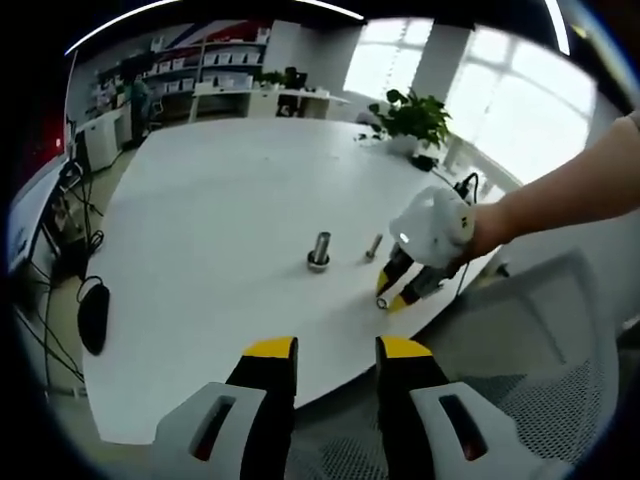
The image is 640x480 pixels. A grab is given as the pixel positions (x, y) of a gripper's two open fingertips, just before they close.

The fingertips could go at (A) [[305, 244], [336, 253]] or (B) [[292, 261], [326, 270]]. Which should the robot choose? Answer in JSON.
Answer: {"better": "A", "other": "misses"}

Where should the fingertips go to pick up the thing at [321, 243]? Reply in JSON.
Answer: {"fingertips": [[305, 237], [334, 263]]}

